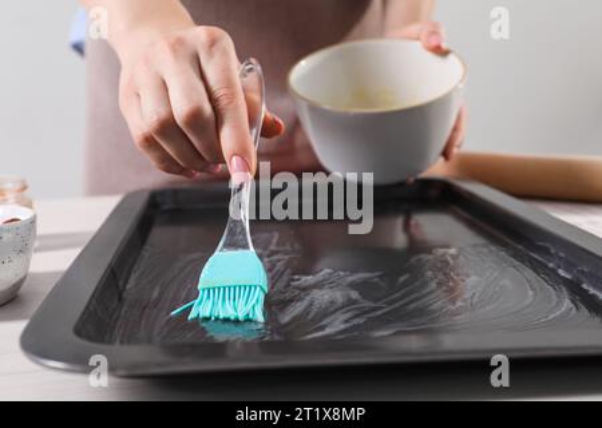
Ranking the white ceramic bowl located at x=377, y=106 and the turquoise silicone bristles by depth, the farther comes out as the white ceramic bowl.
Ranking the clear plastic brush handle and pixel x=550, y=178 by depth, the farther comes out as pixel x=550, y=178.
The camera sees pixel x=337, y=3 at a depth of 94.7 cm.
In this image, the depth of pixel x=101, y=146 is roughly 99.2 cm.
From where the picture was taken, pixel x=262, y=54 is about 93.6 cm away.
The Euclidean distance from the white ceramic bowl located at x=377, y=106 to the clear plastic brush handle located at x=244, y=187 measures 26.5 cm.
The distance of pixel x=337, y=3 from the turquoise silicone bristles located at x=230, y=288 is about 41.8 cm.
